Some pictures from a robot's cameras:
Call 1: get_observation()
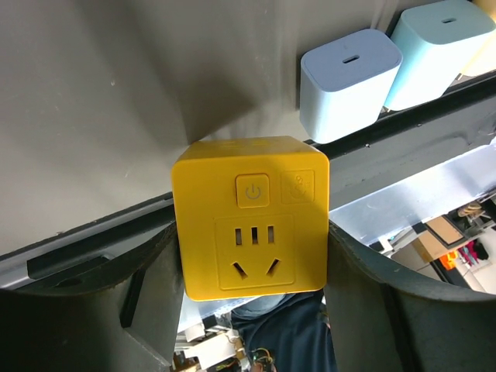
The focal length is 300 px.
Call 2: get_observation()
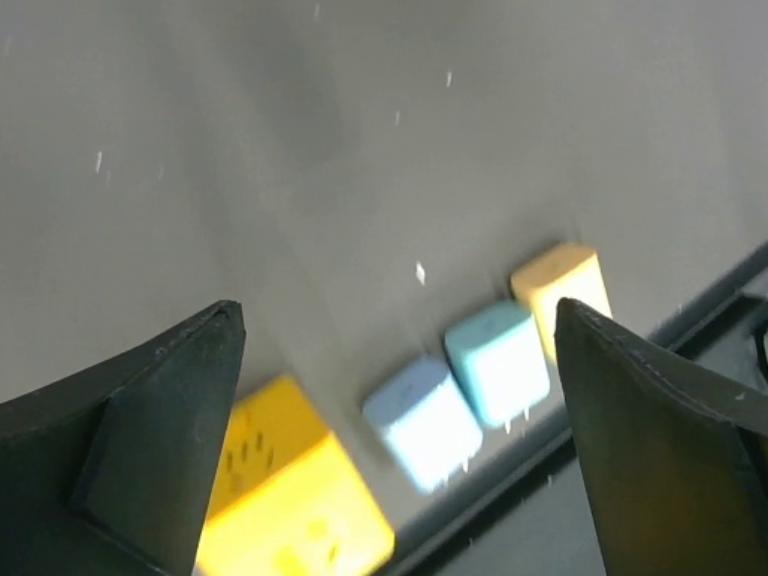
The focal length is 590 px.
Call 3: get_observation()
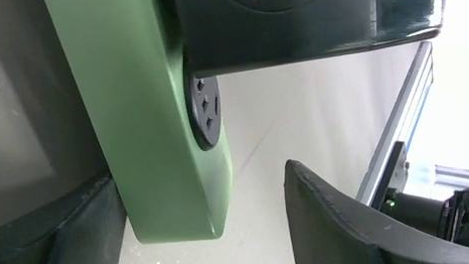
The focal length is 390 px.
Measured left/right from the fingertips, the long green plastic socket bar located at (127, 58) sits two centimetres left.
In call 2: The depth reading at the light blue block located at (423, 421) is twenty-six centimetres.
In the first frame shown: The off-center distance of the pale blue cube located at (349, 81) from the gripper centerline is four centimetres right.
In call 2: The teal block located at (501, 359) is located fourteen centimetres from the end effector's fingertips.
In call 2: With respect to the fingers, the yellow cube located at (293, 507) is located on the left.
